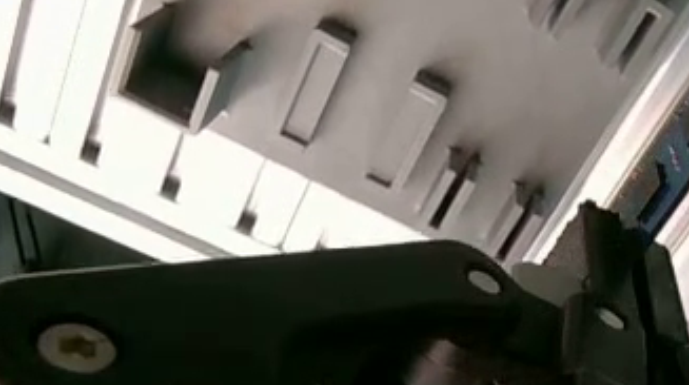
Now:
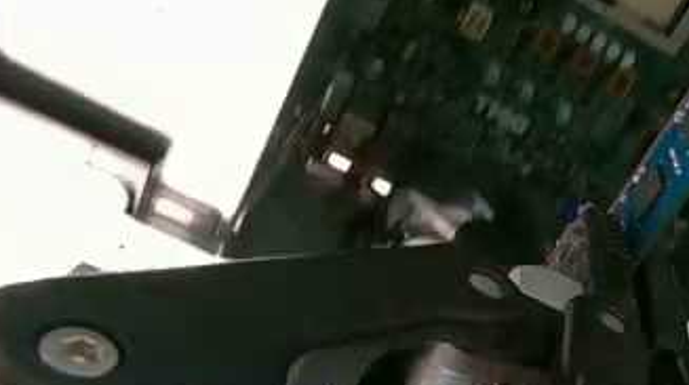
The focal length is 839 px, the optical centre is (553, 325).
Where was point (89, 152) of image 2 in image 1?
out of view
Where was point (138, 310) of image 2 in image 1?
on the gripper
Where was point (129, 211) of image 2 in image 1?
out of view
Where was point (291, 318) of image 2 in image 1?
on the gripper
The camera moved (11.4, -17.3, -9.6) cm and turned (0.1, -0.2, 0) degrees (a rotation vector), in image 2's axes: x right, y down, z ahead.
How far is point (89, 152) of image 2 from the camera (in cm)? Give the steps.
Same point in image 1: out of view, so can't triangulate
Depth ≈ 22.2 cm
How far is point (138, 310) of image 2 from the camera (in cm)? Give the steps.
Same point in image 1: it moves with the camera, so can't triangulate
Depth ≈ 8.4 cm
